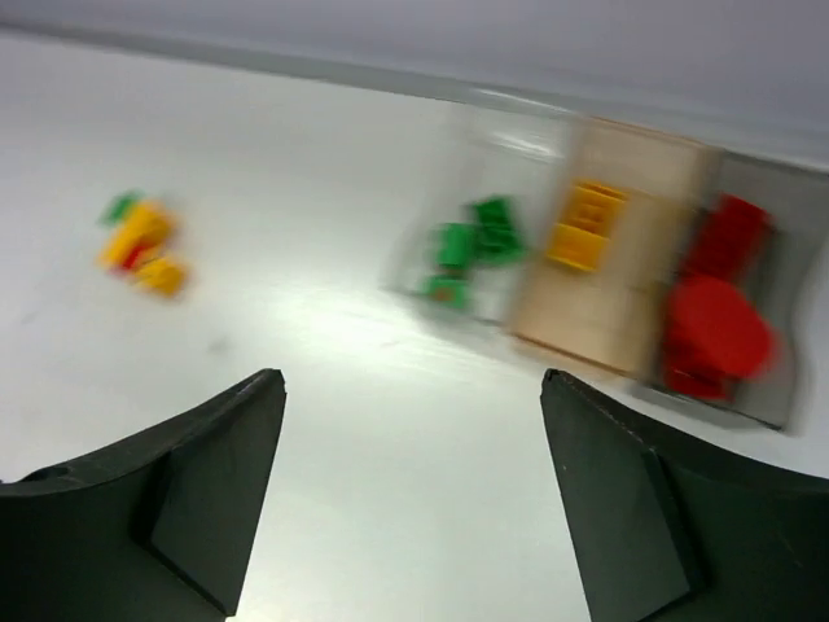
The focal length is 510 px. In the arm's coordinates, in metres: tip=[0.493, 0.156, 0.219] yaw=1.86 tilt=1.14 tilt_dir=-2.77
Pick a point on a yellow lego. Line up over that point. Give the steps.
Yellow lego: at (579, 239)
Where the gripper would land: (467, 425)
Error right in the image ~ 0.081 m
Error up in the image ~ 0.119 m
Image right, in the arm's axes = (cos(yaw), sin(yaw)) = (cos(1.86), sin(1.86)) = (-0.285, 0.958)
Image up, in the arm's axes = (-sin(yaw), cos(yaw)) = (-0.958, -0.285)
Move = error right * image right + error up * image up = 0.081 * (-0.285, 0.958) + 0.119 * (-0.958, -0.285) = (-0.137, 0.044) m
Goal = tip + move = (0.493, 0.156) + (-0.137, 0.044) = (0.356, 0.200) m
Length of the move = sqrt((-0.137)**2 + 0.044**2) = 0.144 m
Lined up before moving (within 0.02 m)? 0.144 >= 0.02, so no
